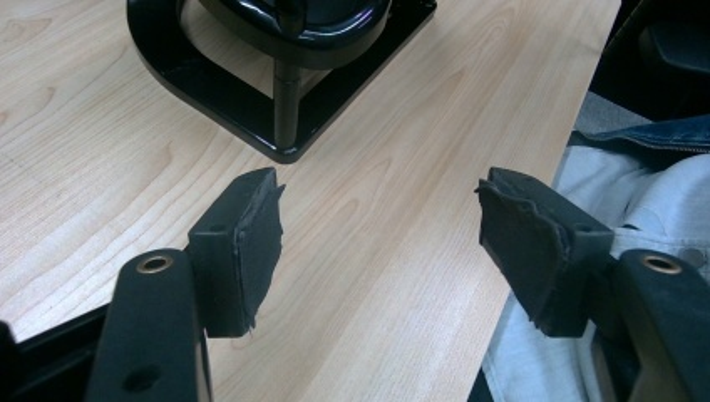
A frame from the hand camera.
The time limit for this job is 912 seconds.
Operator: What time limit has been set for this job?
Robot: 912 seconds
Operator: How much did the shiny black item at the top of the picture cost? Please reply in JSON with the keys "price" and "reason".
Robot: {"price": null, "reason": "The photo doesn't show what it cost"}
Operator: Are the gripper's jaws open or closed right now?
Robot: Open
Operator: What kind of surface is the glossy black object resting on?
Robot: A light wood-grain tabletop
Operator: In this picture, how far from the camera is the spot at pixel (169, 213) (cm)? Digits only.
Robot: 23.3
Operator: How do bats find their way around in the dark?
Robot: Most bats use echolocation, making calls and listening for the echoes.
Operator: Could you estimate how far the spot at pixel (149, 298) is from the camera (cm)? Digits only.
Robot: 6.3
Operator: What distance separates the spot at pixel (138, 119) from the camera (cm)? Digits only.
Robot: 26.2
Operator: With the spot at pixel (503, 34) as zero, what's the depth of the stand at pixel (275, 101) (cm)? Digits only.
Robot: -18.5
